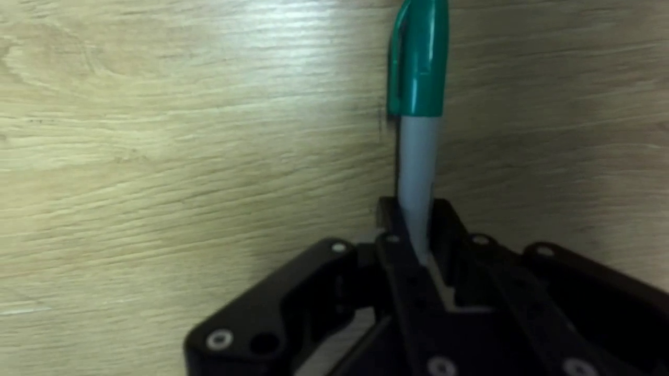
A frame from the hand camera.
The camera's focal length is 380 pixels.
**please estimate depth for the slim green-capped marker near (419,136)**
Close to 5.9 inches.

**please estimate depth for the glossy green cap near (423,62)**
Close to 5.7 inches.

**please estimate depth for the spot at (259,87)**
Close to 6.8 inches.

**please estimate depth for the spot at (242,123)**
Close to 6.9 inches.

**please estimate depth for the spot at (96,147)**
Close to 6.8 inches.

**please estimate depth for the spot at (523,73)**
Close to 7.1 inches.

